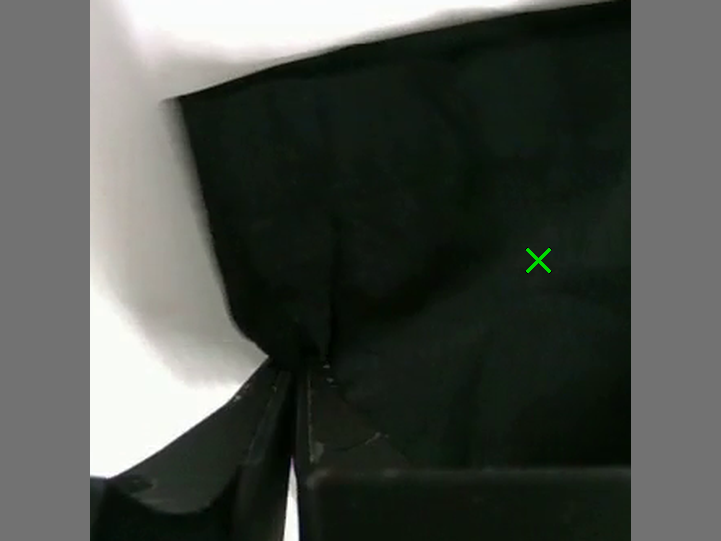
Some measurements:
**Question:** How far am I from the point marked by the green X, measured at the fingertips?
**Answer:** 61 mm

